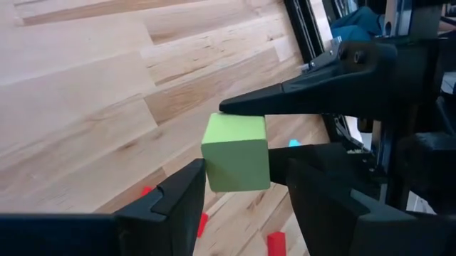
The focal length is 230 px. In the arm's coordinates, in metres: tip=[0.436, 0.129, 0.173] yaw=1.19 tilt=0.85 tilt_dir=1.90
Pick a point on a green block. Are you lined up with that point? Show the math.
Green block: pixel (236, 153)
Spot straight below the gripper: (245, 170)
Error right in the picture ≈ -0.006 m
Error up in the picture ≈ 0.009 m
Picture right, in the arm's axes = (cos(yaw), sin(yaw)) = (cos(1.19), sin(1.19)) = (0.372, 0.928)
Picture up, in the arm's axes = (-sin(yaw), cos(yaw)) = (-0.928, 0.372)
Move = error right × picture right + error up × picture up = -0.006 × (0.372, 0.928) + 0.009 × (-0.928, 0.372) = (-0.011, -0.002) m
Goal = tip + move = (0.436, 0.129) + (-0.011, -0.002) = (0.425, 0.127) m
Distance to move = √((-0.011)² + (-0.002)²) = 0.011 m
Lined up (within 0.02 m)? 0.011 < 0.02, so yes
